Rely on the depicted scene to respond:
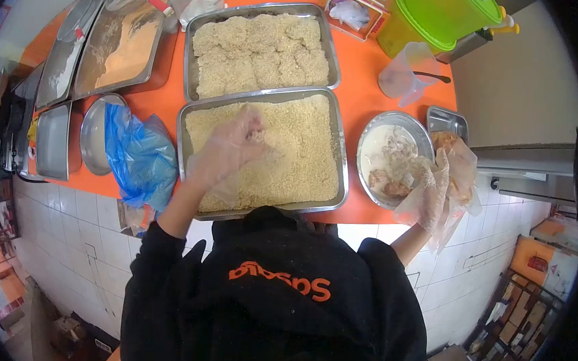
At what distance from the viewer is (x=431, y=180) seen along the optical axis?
0.35 meters

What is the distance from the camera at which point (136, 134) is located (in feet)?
1.17

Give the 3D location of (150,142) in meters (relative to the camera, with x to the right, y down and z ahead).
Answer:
(-0.306, -0.083, 0.382)

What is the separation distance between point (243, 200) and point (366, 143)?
1.080 ft

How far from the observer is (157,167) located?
0.43 meters

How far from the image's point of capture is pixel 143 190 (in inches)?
15.10

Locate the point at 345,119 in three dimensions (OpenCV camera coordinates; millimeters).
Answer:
(156, -165, 534)

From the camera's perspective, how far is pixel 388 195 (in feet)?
1.63

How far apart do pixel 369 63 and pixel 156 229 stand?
2.170 ft

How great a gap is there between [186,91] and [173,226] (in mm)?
329

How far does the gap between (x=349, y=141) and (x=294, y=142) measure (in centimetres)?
16.4

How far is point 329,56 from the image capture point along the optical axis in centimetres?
45.3

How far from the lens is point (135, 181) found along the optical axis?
1.197 ft

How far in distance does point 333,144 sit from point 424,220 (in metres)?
0.27

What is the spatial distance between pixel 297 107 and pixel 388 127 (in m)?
0.24

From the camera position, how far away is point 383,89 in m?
0.48

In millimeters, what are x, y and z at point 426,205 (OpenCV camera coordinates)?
(276, 52, 350)

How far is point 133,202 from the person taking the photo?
1.176 ft
